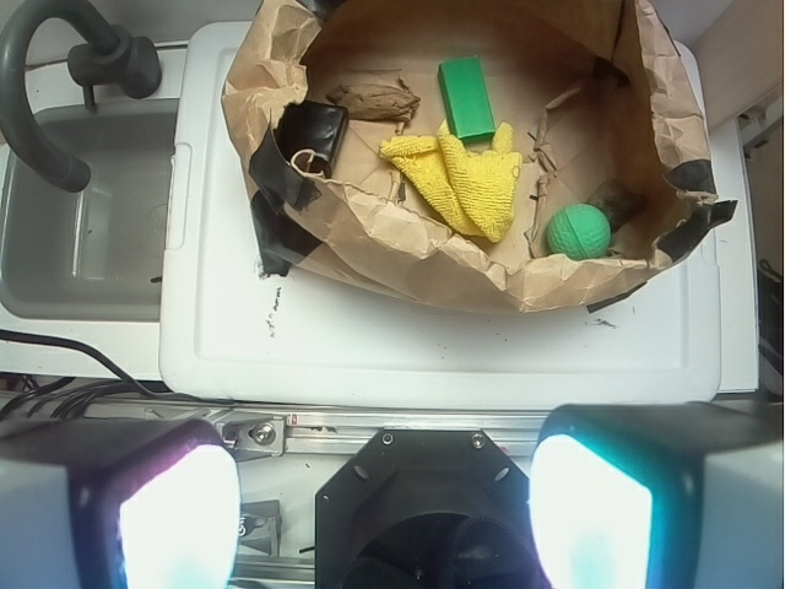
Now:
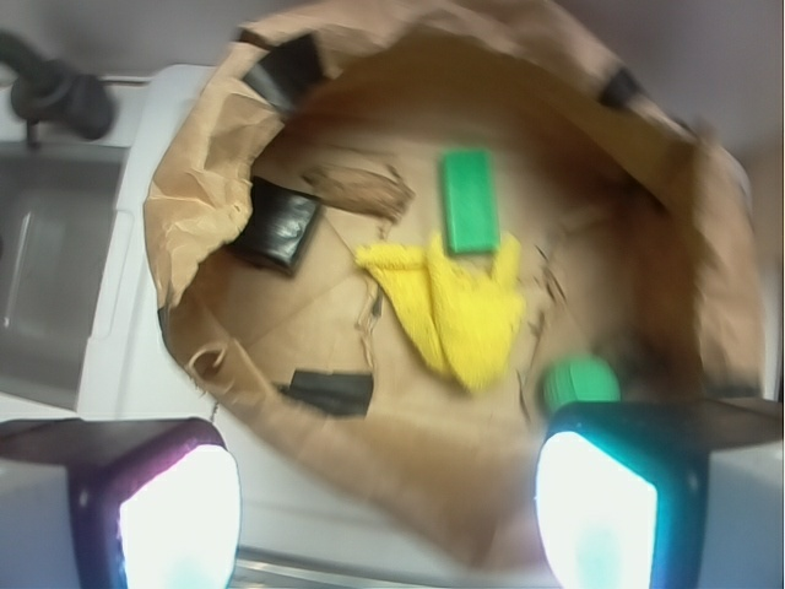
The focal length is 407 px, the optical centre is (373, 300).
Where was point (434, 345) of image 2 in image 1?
[453, 203]
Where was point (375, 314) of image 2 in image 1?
[401, 196]
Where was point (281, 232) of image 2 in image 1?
[318, 135]
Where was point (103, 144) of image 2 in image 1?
[155, 98]
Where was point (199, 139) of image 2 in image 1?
[264, 38]
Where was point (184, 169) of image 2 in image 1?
[255, 62]
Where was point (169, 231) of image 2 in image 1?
[254, 99]
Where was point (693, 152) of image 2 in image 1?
[627, 12]
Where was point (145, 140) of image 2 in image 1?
[193, 85]
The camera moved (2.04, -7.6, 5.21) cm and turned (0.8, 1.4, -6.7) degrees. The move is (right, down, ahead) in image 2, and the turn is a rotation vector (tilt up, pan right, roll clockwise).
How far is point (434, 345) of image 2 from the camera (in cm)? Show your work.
In image 1: (453, 203)
Lens distortion: small
With the camera's turn undone = (453, 203) rotated by (-0.8, -1.4, 6.7) degrees = (453, 219)
Disparity in y = 219 - 345 = -126 px
Pixels from centre = 219 - 300 = -81 px
Depth = (focal length * move down - pixels from centre * move ahead) / disparity = (407 * (-7.6) - (-81) * 5.21) / (-126) = (-3093.2 - (-422.01)) / (-126) = -2671.19 / (-126) = 21.2 cm
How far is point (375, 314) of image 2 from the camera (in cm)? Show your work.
In image 1: (401, 196)
Lens distortion: small
With the camera's turn undone = (401, 196) rotated by (-0.8, -1.4, 6.7) degrees = (403, 206)
Disparity in y = 206 - 314 = -108 px
Pixels from centre = 206 - 300 = -94 px
Depth = (focal length * move down - pixels from centre * move ahead) / disparity = (407 * (-7.6) - (-94) * 5.21) / (-108) = (-3093.2 - (-489.74)) / (-108) = -2603.46 / (-108) = 24.1 cm
